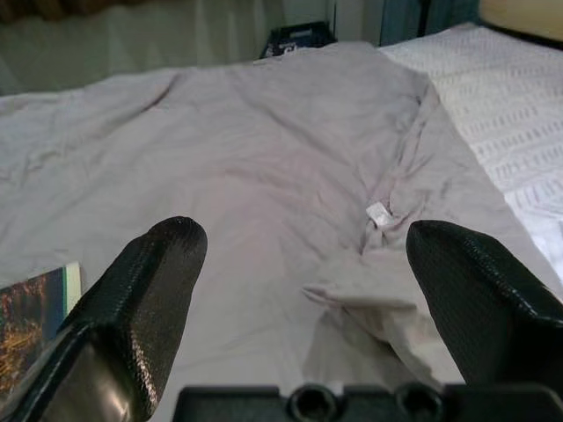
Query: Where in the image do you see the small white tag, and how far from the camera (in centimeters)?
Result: <381, 214>, 46.6 centimeters
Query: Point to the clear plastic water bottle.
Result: I can't find the clear plastic water bottle in this picture.
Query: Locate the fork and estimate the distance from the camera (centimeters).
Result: I can't tell, because I don't see any fork.
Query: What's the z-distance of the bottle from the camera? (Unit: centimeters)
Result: There isn't a bottle in this view.
